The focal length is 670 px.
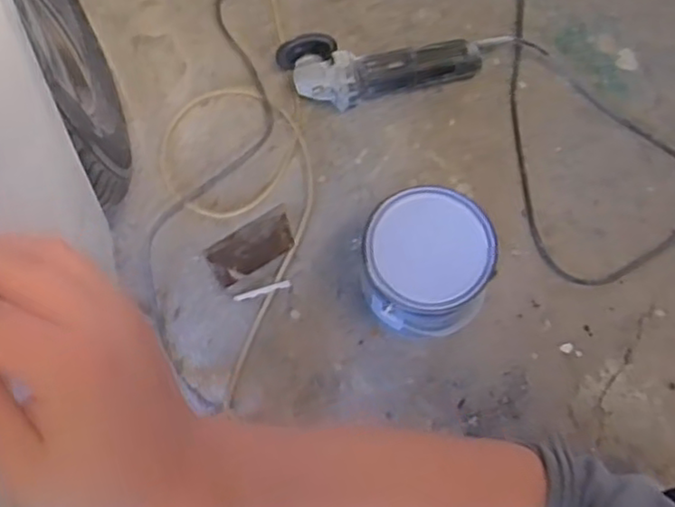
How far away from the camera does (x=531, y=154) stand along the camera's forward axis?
0.987 metres

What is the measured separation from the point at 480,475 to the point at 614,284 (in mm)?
653

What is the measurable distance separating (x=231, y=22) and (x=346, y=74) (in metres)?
0.245

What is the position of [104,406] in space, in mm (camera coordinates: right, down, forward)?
(-93, 61, 267)

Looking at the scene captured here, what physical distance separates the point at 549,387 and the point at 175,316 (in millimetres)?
518

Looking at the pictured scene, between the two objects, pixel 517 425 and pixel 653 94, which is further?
pixel 653 94

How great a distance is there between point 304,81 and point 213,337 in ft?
1.286

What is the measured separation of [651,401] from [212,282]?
61.6cm

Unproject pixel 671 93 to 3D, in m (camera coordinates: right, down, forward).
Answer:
(0.532, -0.254, 1.067)

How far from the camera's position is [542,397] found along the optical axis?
0.884 meters

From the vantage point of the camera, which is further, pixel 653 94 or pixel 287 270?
pixel 653 94

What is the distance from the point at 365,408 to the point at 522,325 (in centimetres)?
24.2

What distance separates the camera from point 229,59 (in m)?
1.076

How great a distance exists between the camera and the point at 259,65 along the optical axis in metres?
1.062

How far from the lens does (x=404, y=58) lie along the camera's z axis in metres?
0.983

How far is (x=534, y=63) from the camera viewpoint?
3.411 feet

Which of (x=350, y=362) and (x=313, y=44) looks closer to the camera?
(x=350, y=362)

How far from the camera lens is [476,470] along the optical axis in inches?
14.44

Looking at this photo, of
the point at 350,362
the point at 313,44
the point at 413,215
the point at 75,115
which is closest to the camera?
the point at 75,115

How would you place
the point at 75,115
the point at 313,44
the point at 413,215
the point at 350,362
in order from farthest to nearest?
1. the point at 313,44
2. the point at 350,362
3. the point at 413,215
4. the point at 75,115

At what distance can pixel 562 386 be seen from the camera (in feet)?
2.925

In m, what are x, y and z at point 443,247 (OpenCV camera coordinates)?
(0.125, -0.007, 0.787)

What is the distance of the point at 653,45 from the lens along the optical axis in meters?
1.061
